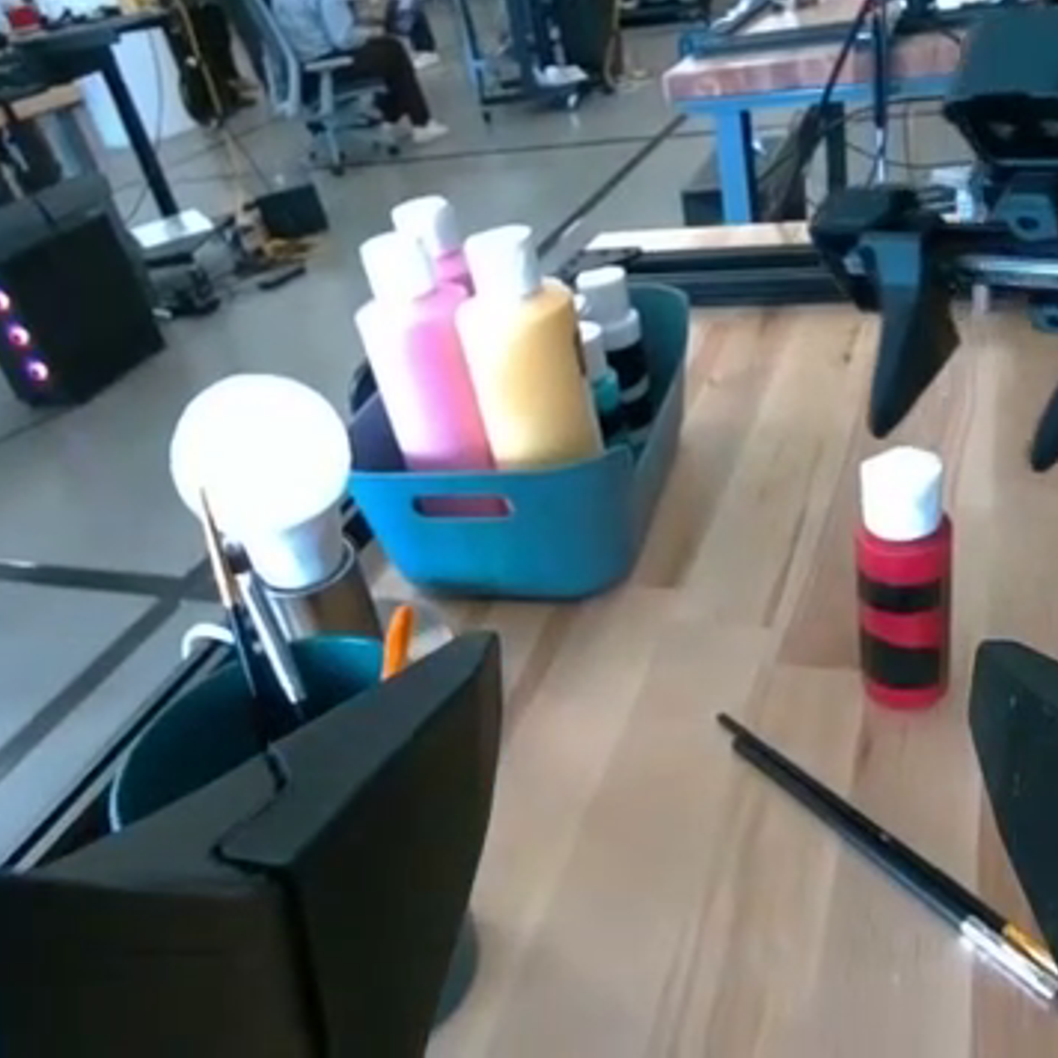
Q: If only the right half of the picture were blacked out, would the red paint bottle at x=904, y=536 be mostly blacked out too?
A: Yes.
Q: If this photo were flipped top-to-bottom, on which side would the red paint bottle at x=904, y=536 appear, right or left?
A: Right.
